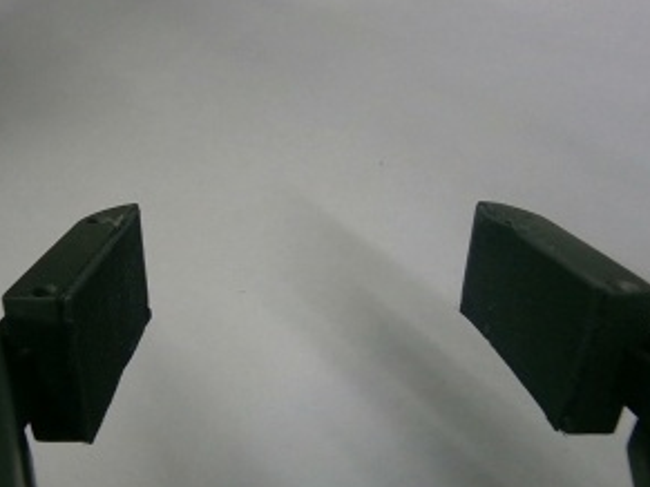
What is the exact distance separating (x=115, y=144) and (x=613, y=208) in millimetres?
190

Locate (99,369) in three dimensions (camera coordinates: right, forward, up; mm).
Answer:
(-37, 75, -21)

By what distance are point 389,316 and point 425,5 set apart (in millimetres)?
140

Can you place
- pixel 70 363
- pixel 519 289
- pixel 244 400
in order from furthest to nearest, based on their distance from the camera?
pixel 244 400 → pixel 519 289 → pixel 70 363

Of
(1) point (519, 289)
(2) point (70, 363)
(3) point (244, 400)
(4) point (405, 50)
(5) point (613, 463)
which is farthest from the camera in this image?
(4) point (405, 50)

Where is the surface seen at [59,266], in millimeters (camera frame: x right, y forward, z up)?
(-42, 73, -4)

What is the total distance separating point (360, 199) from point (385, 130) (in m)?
0.031

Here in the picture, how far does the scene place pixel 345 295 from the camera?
156 mm

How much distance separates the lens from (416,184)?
0.171 metres

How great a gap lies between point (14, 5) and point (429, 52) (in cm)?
26.0

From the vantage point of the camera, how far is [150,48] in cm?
23.5

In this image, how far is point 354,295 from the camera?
156mm

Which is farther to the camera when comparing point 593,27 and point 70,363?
point 593,27

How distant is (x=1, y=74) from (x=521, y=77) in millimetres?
261

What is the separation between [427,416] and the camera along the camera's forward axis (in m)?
0.136

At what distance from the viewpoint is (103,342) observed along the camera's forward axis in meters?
0.077

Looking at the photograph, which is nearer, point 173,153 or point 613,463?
point 613,463

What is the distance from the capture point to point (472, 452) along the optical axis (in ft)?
0.427

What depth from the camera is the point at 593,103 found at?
17.5 cm

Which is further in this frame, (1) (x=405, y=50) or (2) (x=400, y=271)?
(1) (x=405, y=50)

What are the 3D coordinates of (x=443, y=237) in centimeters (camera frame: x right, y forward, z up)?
(3.7, 16.0, 0.2)

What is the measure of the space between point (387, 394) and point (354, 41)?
147 millimetres

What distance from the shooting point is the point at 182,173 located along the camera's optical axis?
19.3cm
